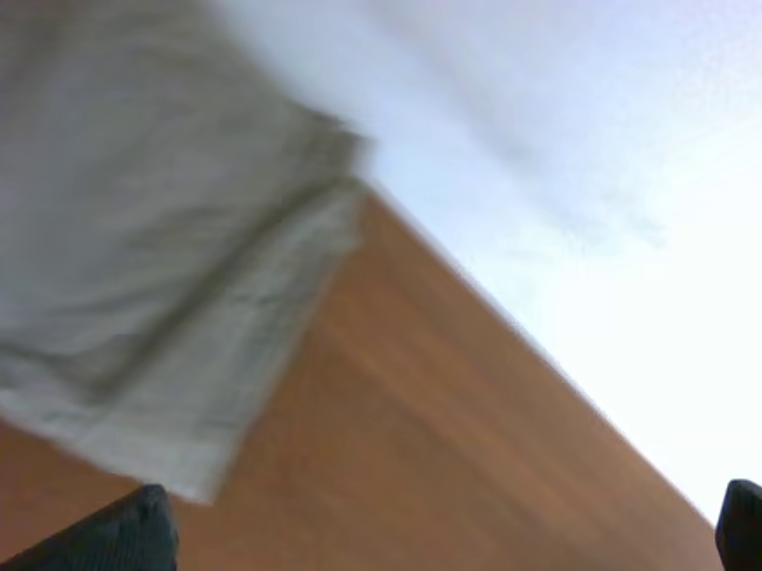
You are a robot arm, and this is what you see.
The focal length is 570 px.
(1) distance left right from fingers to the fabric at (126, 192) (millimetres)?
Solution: Left: 191 millimeters
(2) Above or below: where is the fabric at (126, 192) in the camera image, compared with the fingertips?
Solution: Above
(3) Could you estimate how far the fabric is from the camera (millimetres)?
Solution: 330 millimeters
